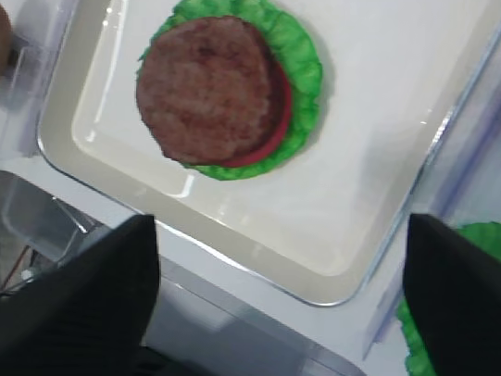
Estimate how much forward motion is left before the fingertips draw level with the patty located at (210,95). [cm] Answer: 15.8
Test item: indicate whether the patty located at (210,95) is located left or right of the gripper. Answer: left
